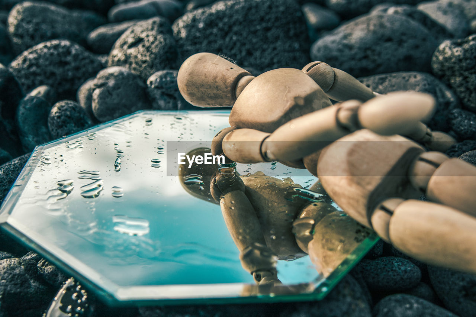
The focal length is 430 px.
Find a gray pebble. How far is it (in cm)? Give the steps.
Position in the image: (376, 46)
Endpoints: (311, 49), (436, 43)
Span in the image = √((436 − 311)² + (49 − 43)²) = 125 px
Physical span ≈ 12.0 cm
Distance = focal length × physical span ÷ span in the image = 430 × 12.0 ÷ 125 = 41.3 cm
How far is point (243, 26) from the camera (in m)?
0.421
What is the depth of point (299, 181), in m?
0.257
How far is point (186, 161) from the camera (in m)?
0.276
